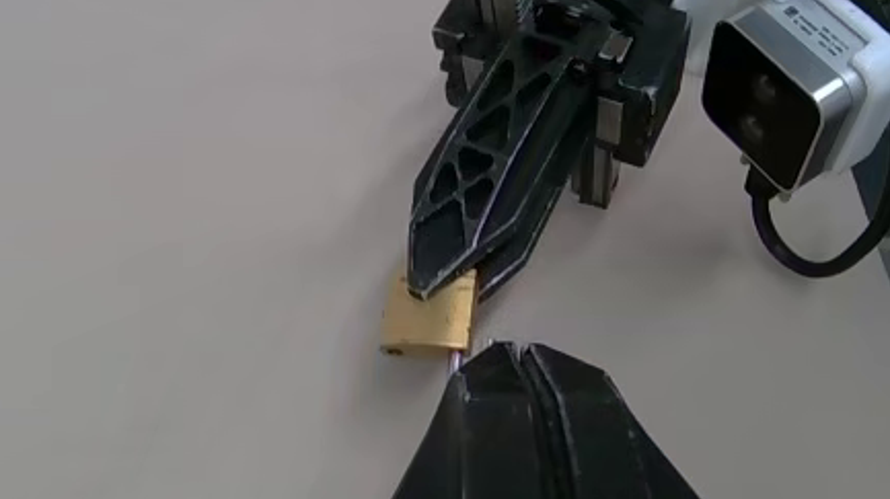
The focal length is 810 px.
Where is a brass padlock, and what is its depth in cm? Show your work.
Position in the image: (426, 319)
Edge pixels: (383, 311), (473, 313)
Span in pixels = √((473 − 383)² + (313 − 311)²) = 90 px
Real span ≈ 2.3 cm
Depth = focal length × real span / span in pixels = 810 × 2.3 / 90 = 20.7 cm
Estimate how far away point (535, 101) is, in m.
0.21
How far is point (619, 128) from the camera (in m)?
0.22
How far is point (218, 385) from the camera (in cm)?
23.7
